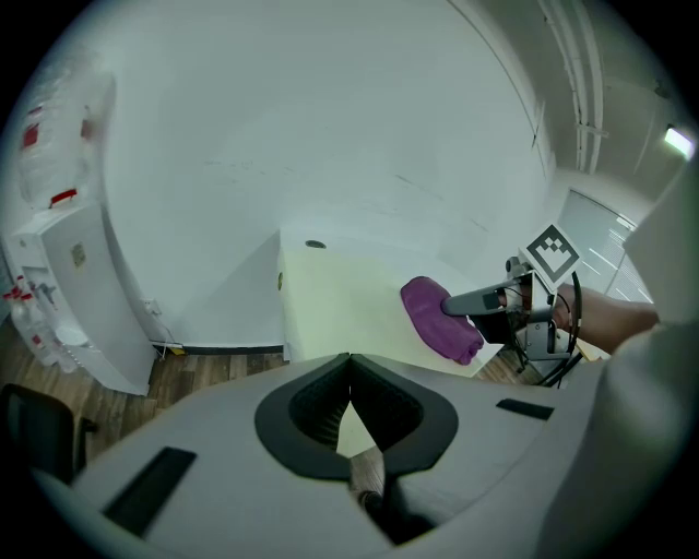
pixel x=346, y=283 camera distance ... 27.9 cm
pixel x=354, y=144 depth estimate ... 48.8 cm
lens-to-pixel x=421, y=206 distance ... 72.8 cm
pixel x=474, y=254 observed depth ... 116.1 cm
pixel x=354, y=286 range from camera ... 28.0 cm
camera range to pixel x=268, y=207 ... 51.1 cm
